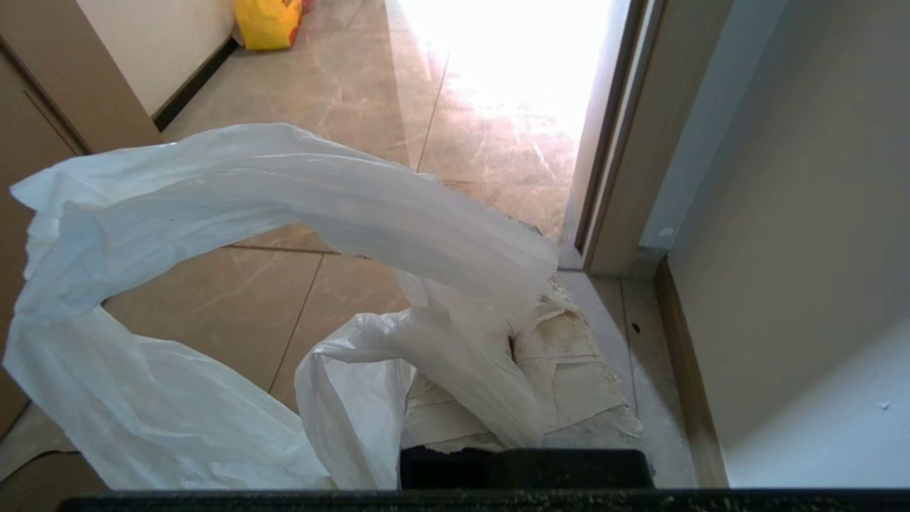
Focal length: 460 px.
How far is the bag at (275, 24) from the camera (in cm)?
149.9
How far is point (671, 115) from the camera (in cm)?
65.3
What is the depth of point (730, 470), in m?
0.613
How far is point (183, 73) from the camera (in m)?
1.417
